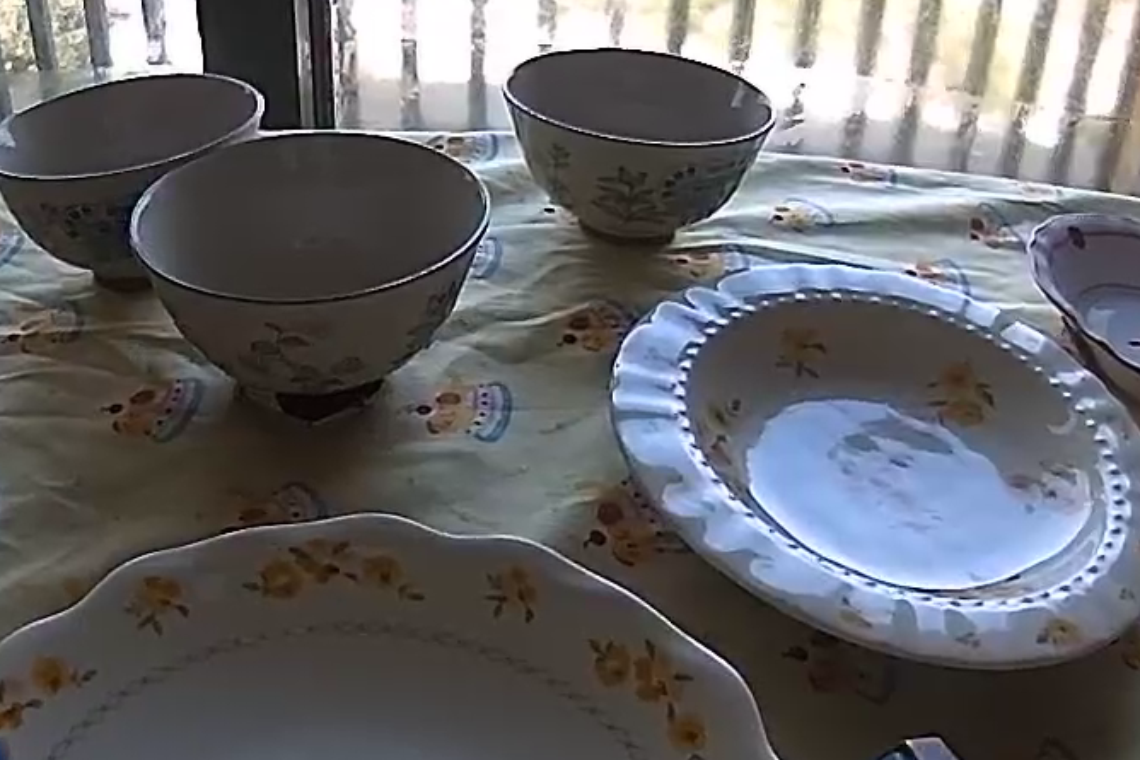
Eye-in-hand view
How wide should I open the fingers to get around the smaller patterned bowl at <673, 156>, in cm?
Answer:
10 centimeters.
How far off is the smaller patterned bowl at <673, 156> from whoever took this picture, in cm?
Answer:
42 centimeters.
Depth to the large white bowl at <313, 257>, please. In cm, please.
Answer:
41 centimeters.
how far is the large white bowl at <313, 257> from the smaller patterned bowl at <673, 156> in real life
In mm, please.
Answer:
154 millimeters.
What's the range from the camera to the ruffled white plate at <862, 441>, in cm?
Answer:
37 centimeters.
